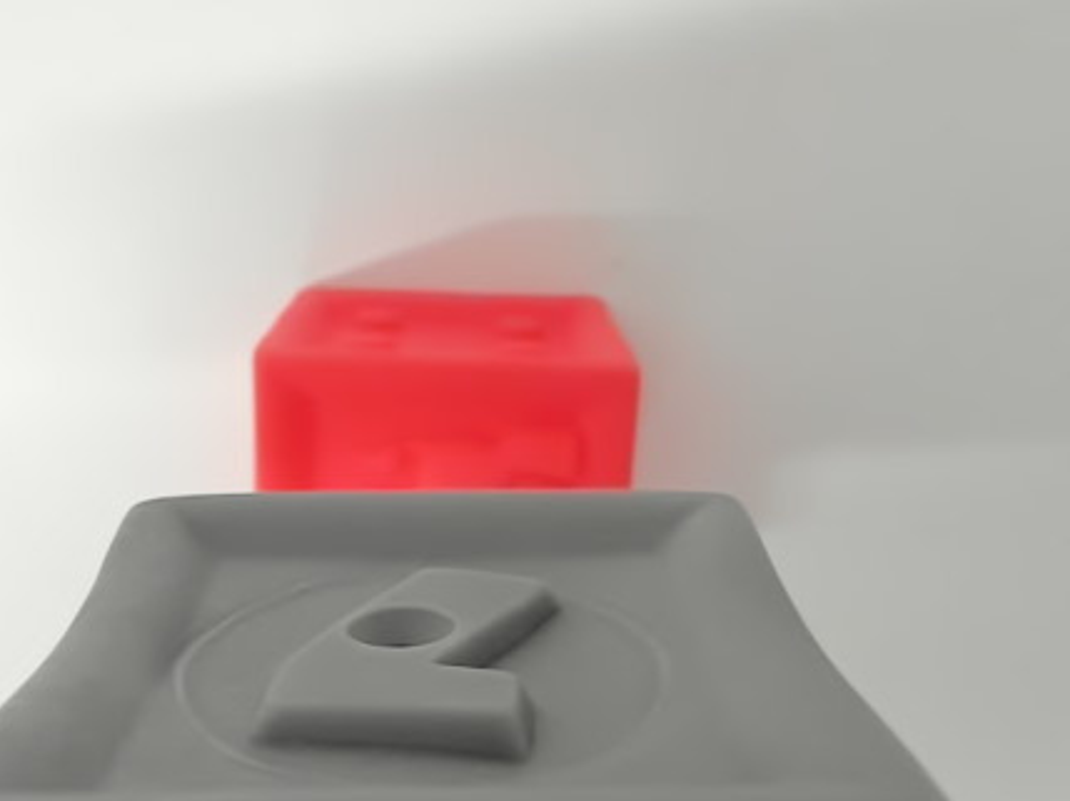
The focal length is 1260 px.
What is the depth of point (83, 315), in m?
0.225
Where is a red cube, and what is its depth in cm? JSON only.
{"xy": [385, 390], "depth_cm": 17.5}
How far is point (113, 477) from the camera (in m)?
0.233
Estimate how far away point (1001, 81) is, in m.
0.212
